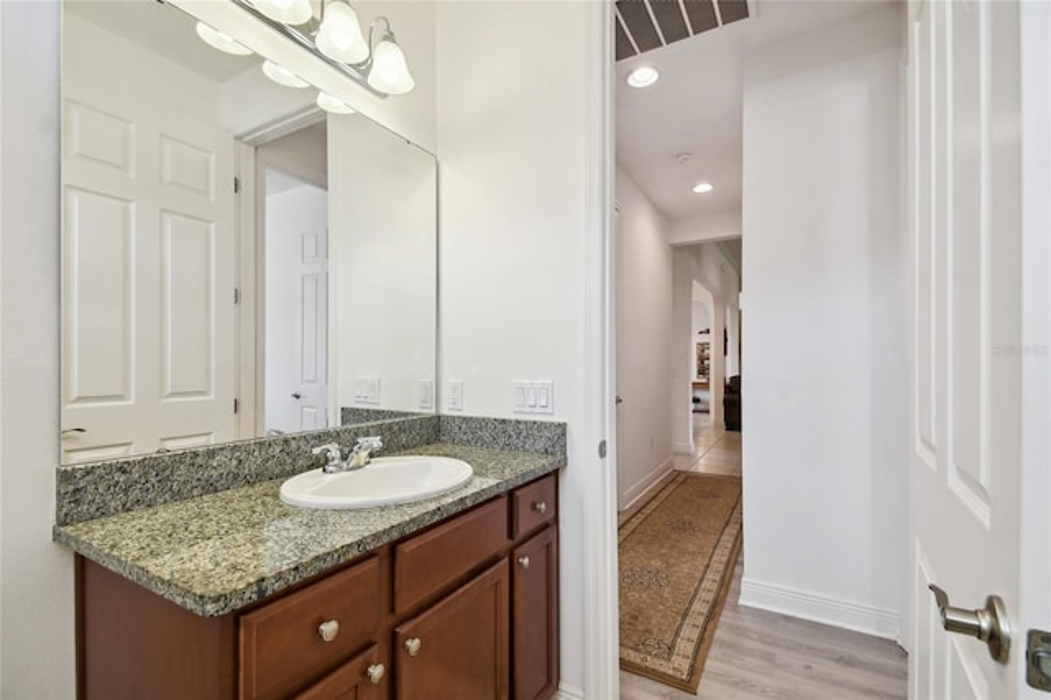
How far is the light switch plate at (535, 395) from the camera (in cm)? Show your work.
Endpoints: (512, 397), (553, 397)
Physical size ~ 14.9 cm
Size in pixels = 553 - 512 = 41 px
Focal length ~ 450 px
Depth = focal length * physical size / size in pixels = 450 * 14.9 / 41 = 163.5 cm
